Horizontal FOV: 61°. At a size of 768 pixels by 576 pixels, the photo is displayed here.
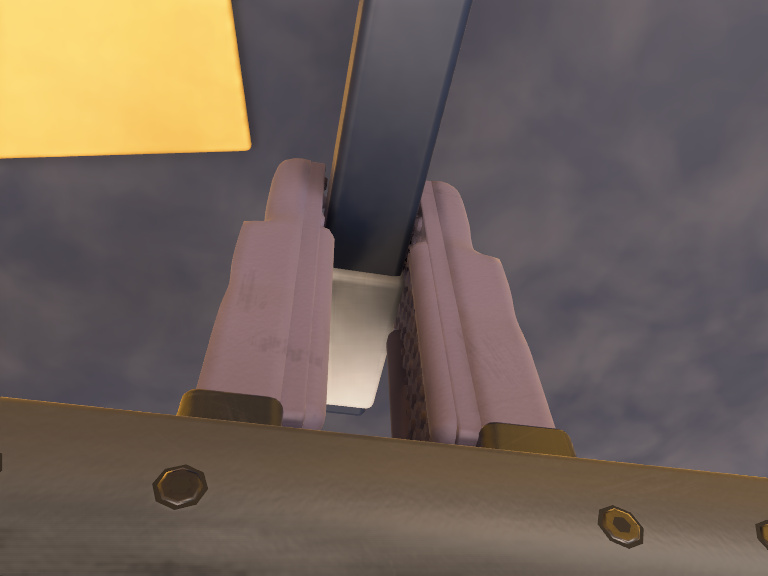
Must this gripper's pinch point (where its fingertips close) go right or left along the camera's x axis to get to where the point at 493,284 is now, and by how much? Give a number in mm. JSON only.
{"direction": "right", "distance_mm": 25}

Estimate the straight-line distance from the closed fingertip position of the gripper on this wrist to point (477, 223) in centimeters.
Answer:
9.0

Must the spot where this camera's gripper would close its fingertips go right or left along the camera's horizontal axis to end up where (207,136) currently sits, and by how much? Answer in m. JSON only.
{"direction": "left", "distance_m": 0.050}

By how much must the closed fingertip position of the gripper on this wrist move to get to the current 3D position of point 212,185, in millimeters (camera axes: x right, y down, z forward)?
(-53, -20, 68)

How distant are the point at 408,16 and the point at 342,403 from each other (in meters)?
0.09

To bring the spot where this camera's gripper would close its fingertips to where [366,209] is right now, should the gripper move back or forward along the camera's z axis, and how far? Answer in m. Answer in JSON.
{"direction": "back", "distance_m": 0.023}

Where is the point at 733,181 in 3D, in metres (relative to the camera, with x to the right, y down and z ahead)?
(0.122, -0.037, 0.228)

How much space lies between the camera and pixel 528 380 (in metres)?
0.10

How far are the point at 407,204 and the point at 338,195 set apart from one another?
0.01 meters

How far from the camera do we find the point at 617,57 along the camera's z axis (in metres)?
0.20

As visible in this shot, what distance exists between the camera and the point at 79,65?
0.19 metres

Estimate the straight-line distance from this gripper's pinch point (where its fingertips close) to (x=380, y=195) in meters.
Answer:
0.03

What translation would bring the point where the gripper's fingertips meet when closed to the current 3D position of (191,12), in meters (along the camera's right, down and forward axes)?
(-0.049, -0.063, 0.032)

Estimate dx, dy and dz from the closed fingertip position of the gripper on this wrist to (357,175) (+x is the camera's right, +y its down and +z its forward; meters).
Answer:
(0.000, -0.006, -0.028)

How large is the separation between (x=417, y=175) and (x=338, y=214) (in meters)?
0.02

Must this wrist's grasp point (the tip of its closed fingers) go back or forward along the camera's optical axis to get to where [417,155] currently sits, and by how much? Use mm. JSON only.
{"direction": "back", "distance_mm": 30}

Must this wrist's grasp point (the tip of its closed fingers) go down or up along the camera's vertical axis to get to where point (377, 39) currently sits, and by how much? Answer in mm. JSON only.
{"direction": "up", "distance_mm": 27}

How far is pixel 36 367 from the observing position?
264 millimetres

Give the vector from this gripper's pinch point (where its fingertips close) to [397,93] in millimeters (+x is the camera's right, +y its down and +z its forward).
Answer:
(8, -19, -37)

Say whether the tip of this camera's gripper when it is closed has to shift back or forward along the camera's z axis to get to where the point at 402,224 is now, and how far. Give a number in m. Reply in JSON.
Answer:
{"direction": "back", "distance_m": 0.021}
